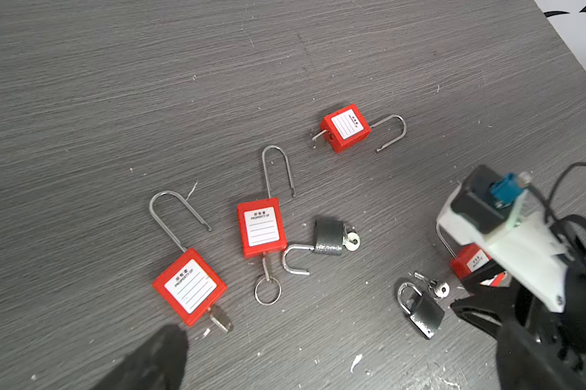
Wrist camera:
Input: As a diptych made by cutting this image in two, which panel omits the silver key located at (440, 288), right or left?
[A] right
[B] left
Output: [B]
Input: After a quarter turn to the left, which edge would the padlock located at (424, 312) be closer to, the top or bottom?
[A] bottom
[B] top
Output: [B]
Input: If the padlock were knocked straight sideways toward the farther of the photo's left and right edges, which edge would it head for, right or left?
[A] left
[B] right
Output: [A]
